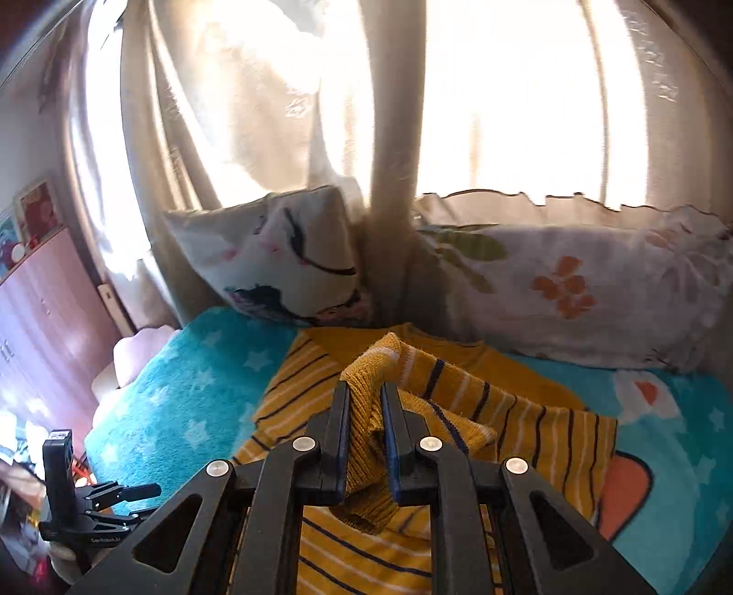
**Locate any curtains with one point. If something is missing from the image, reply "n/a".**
(284,115)

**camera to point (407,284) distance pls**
I'd say 44.1 centimeters.

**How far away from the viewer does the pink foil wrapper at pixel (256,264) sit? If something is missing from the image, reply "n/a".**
n/a

